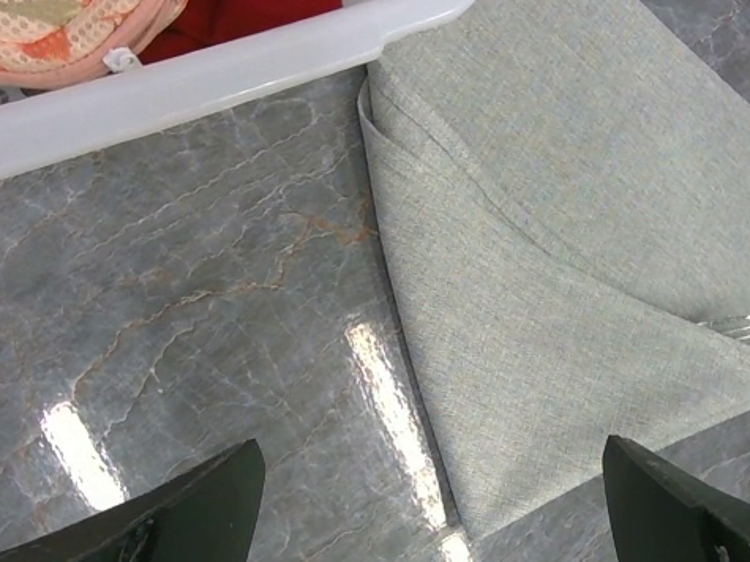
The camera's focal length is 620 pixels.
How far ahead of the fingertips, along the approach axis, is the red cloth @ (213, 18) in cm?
18.6 cm
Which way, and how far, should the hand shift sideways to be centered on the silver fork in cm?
right by 20.2 cm
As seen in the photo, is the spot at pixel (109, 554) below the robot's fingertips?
yes
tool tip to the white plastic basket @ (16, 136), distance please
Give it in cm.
13.8 cm
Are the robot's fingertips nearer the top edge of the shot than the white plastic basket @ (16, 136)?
no
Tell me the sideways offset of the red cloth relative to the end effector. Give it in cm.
left by 8.8 cm
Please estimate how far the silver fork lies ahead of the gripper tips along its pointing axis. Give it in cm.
20.7 cm
